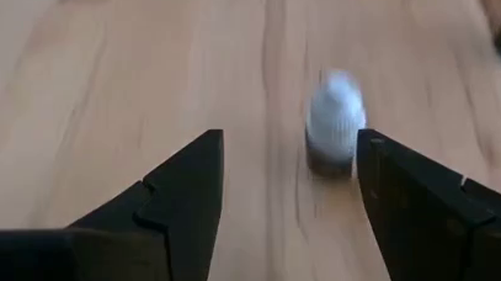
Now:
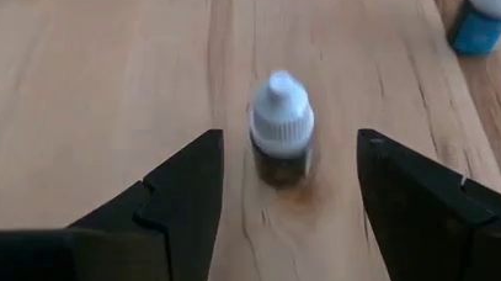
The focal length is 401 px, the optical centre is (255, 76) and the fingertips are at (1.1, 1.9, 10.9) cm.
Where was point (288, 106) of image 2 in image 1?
[341, 106]
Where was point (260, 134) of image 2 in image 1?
[316, 131]
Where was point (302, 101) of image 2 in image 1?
[354, 102]
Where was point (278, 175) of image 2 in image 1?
[330, 171]
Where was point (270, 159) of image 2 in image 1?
[323, 155]
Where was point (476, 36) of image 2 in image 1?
out of view
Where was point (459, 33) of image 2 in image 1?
out of view
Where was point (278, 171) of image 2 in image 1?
[330, 167]
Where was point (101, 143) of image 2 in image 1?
[166, 136]
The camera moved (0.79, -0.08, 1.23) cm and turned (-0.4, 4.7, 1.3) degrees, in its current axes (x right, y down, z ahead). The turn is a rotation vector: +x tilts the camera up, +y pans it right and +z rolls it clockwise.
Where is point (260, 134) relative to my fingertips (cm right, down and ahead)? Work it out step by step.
In image 1: (316, 131)
Lens distortion: small
With the camera's turn undone = (316, 131) rotated by (0.4, -4.7, -1.3) degrees = (284, 127)
Shift in x = 284 - 260 = 24 px
Pixels from centre = 284 - 255 = 29 px
Depth = (focal length × move right - pixels from centre × move ahead) / shift = (401 × 0.79 - 29 × 1.23) / 24 = (316.79 - 35.67) / 24 = 281.12 / 24 = 11.7 cm
Right of the camera = (x - centre x) × depth / focal length = (260 - 255) × 11.7 / 401 = 0.1 cm
Down from the camera = (y - centre y) × depth / focal length = (134 - 76) × 11.7 / 401 = 1.7 cm
From the fingertips = (right, down, depth) - fingertips = (0.1, 1.7, 11.7) - (1.1, 1.9, 10.9) = (-1.0, -0.2, 0.8) cm
If I closed now, would that point be between the fingertips? maybe
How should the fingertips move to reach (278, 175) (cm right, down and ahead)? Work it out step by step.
In image 1: (330, 171)
Lens distortion: small
With the camera's turn undone = (330, 171) rotated by (0.4, -4.7, -1.3) degrees = (298, 166)
Shift in x = 298 - 278 = 20 px
Pixels from centre = 298 - 255 = 43 px
Depth = (focal length × move right - pixels from centre × move ahead) / shift = (401 × 0.79 - 43 × 1.23) / 20 = (316.79 - 52.89) / 20 = 263.9 / 20 = 13.2 cm
Right of the camera = (x - centre x) × depth / focal length = (278 - 255) × 13.2 / 401 = 0.8 cm
Down from the camera = (y - centre y) × depth / focal length = (175 - 76) × 13.2 / 401 = 3.3 cm
From the fingertips = (right, down, depth) - fingertips = (0.8, 3.3, 13.2) - (1.1, 1.9, 10.9) = (-0.3, 1.4, 2.3) cm
If I closed now, would that point be between the fingertips? no
